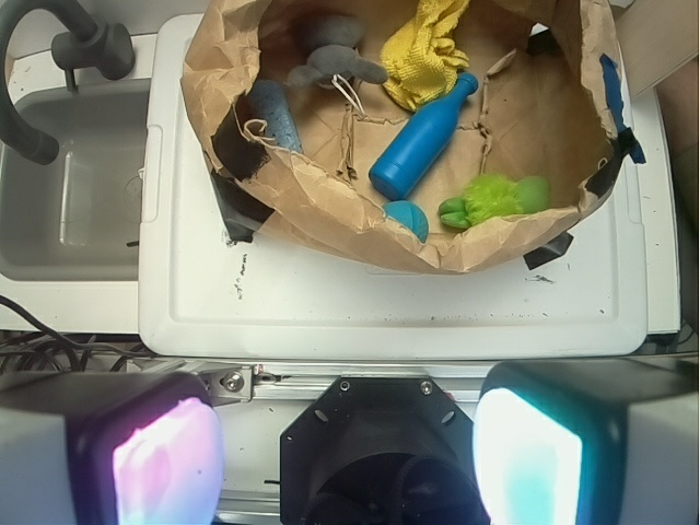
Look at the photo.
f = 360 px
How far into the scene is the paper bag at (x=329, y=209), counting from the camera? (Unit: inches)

6.6 inches

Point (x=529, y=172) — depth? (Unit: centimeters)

27.5 centimeters

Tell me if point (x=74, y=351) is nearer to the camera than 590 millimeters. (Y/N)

Y

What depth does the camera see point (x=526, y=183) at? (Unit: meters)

0.244 meters

